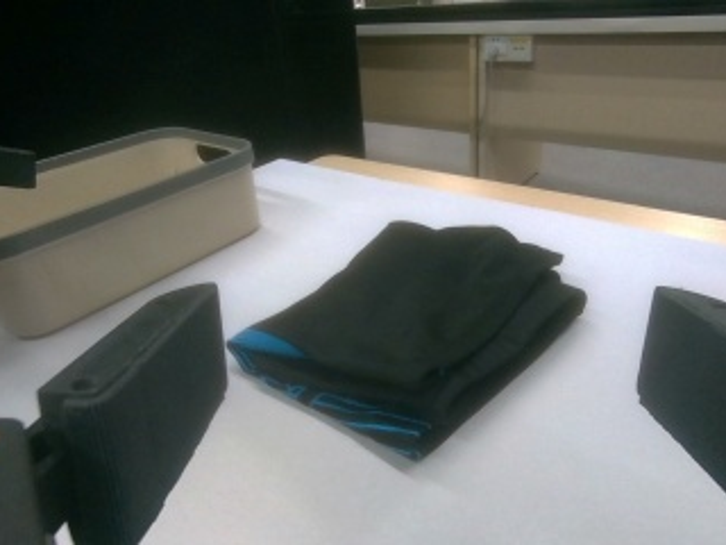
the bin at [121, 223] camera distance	41.5 cm
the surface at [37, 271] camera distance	37.8 cm
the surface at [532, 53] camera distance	157.8 cm
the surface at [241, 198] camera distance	50.3 cm
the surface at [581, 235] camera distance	45.2 cm
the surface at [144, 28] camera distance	113.4 cm
